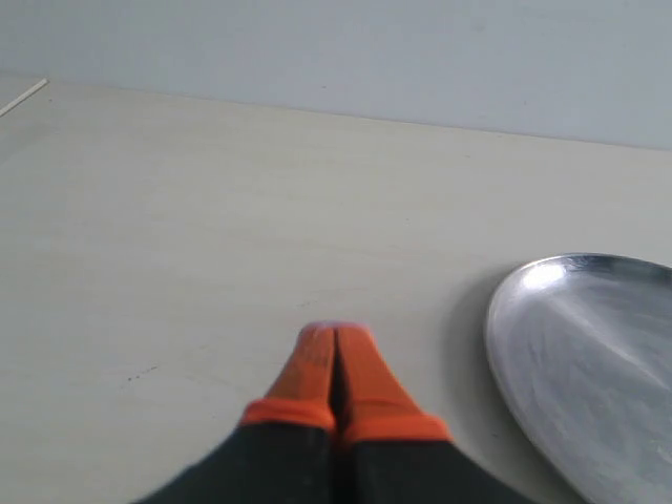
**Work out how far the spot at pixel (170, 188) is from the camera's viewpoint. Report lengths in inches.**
Approx. 19.1 in

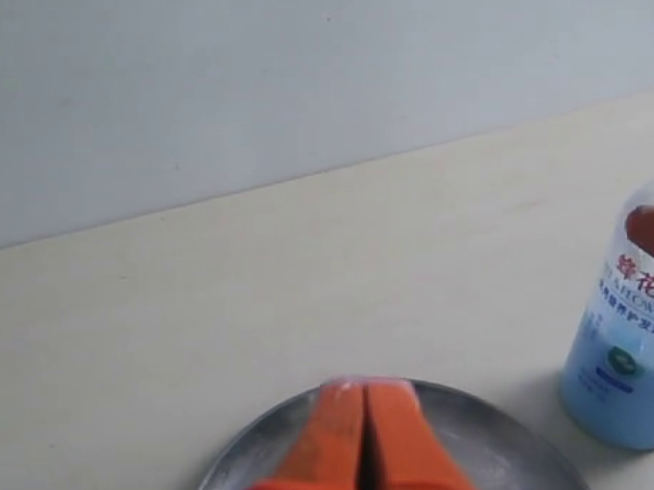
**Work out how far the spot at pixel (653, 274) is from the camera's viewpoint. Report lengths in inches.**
Approx. 15.6 in

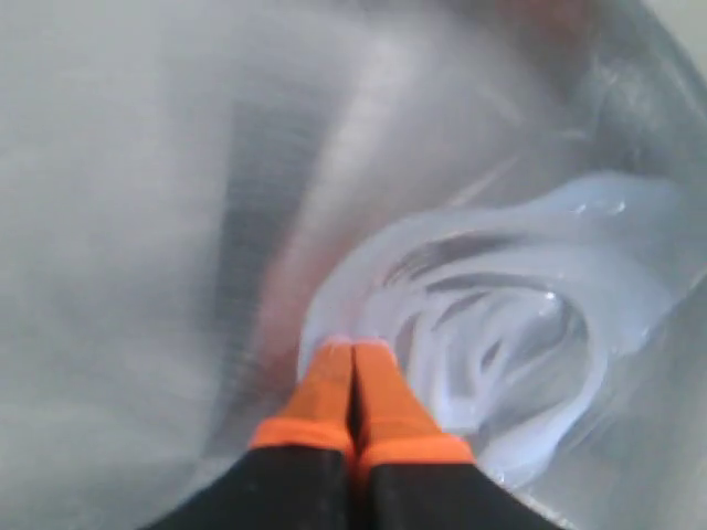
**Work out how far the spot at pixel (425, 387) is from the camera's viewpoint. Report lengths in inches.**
Approx. 5.0 in

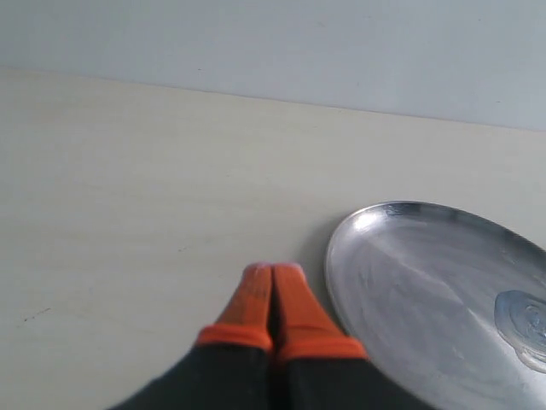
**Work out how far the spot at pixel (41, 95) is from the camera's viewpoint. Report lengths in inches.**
Approx. 22.2 in

